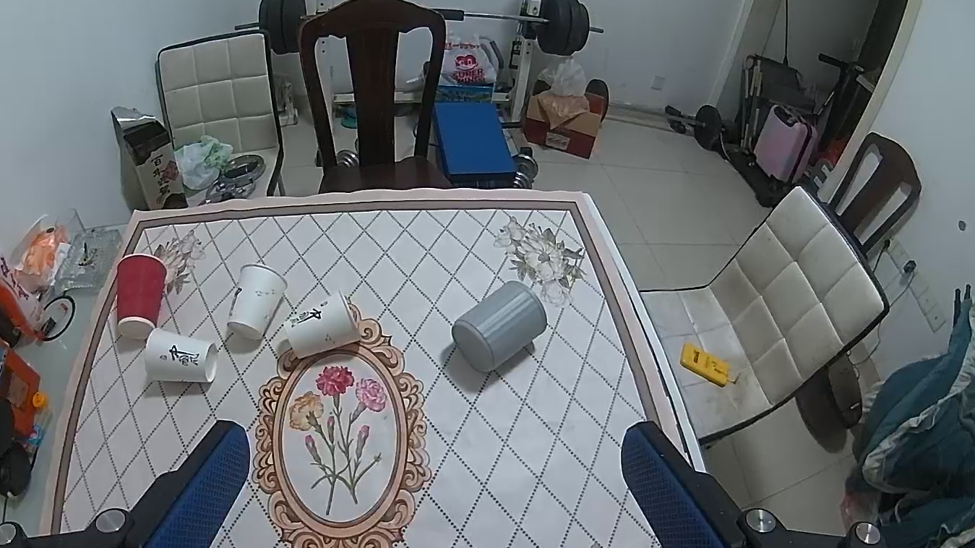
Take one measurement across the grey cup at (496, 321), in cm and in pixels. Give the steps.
Physical size ≈ 7.6 cm
Opposite edges: (480, 301), (518, 350)
Size in the image = √((518 - 480)² + (350 - 301)²) = 62 px
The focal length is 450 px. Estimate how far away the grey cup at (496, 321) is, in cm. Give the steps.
Depth = focal length × physical size / size in the image = 450 × 7.6 / 62 = 55.2 cm
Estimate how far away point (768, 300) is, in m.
0.876
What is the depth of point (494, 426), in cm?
53.0
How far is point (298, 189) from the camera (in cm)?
184.9
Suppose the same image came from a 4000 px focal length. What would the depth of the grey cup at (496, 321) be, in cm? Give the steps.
Depth = focal length × physical size / size in the image = 4000 × 7.6 / 62 = 490.3 cm
